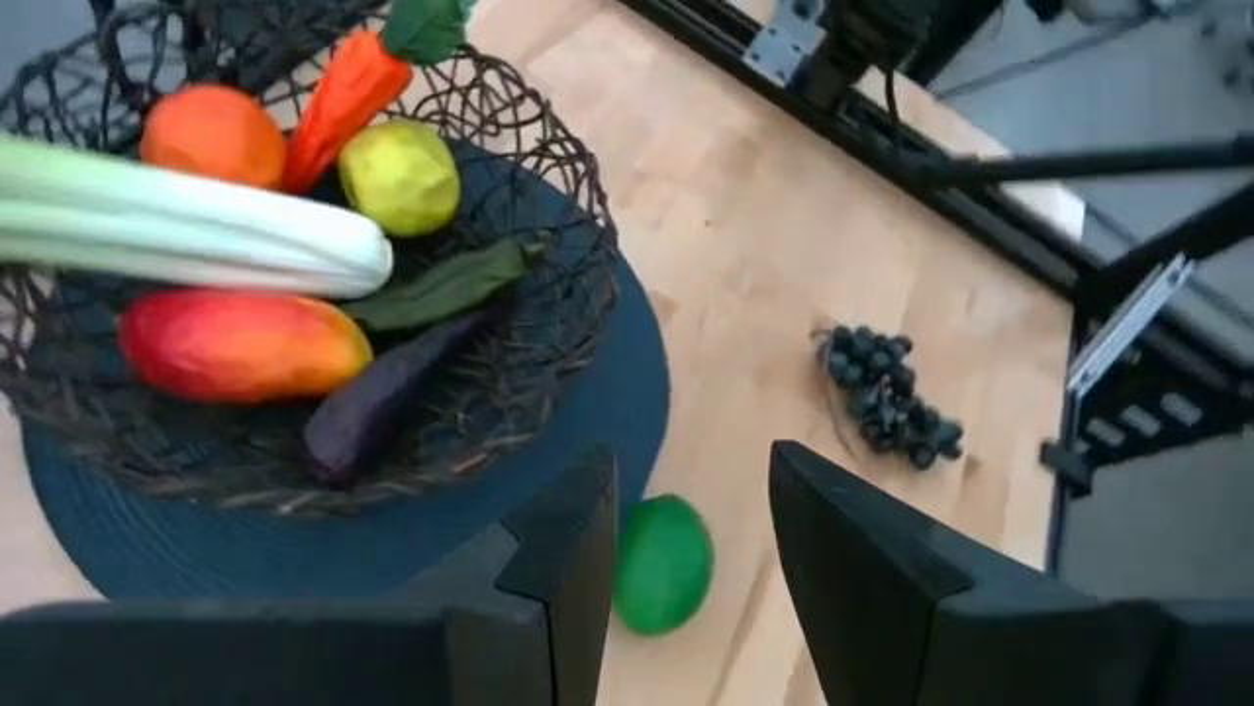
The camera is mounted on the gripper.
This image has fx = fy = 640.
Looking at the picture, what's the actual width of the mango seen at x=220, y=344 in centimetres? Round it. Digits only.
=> 6
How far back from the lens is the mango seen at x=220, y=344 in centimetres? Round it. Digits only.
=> 32
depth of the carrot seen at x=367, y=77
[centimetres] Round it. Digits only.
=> 38
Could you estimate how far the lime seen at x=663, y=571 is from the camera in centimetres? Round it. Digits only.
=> 36
